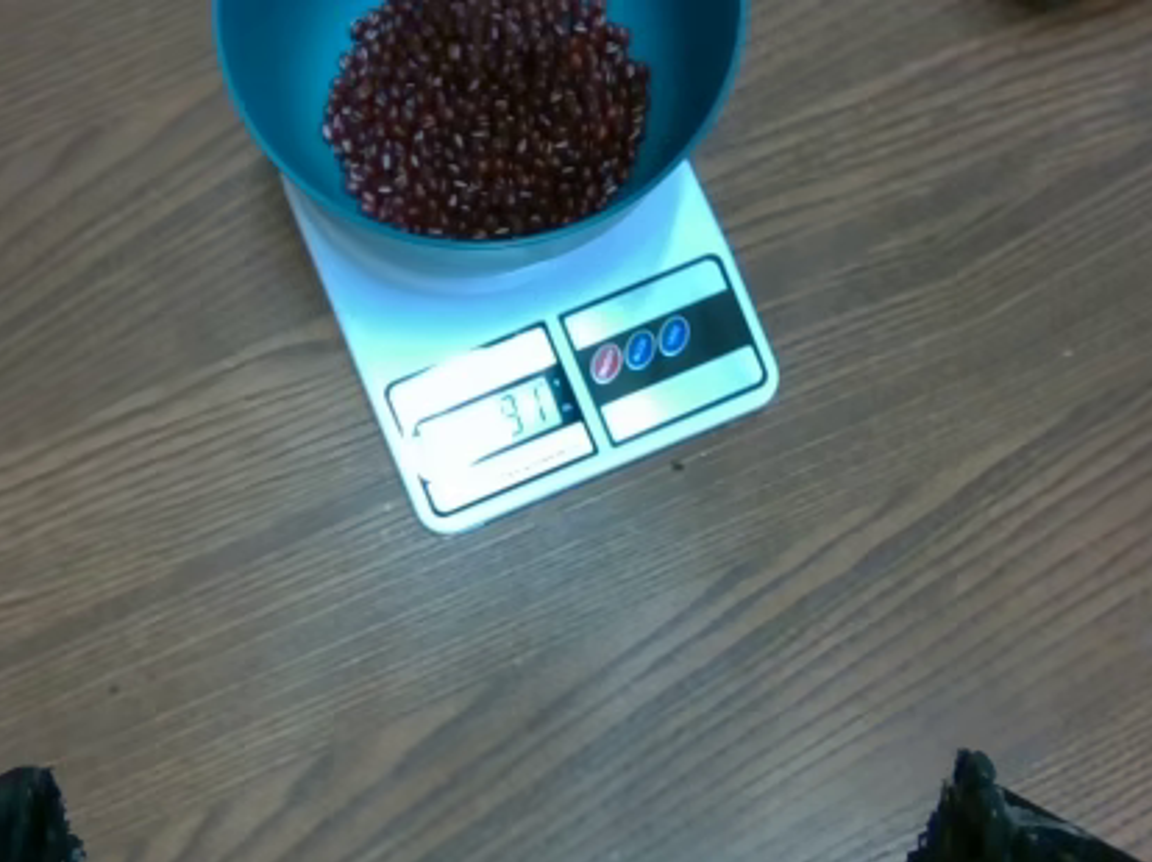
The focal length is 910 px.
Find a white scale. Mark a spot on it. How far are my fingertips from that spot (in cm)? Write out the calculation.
Where the fingertips would meet: at (506, 823), depth ≈ 9.5 cm
White scale: at (546, 371), depth ≈ 35.0 cm
Ahead = object depth - fingertip depth = 35.0 - 9.5 = 25.5 cm
Right of the fingertips ≈ 1.3 cm
Down from the fingertips ≈ -8.5 cm
Distance = √(ahead² + right² + down²) = √(25.5² + 1.3² + (-8.5)²) = 26.9 cm
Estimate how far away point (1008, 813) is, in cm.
8.6
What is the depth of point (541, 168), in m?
0.330
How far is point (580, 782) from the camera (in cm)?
35.0
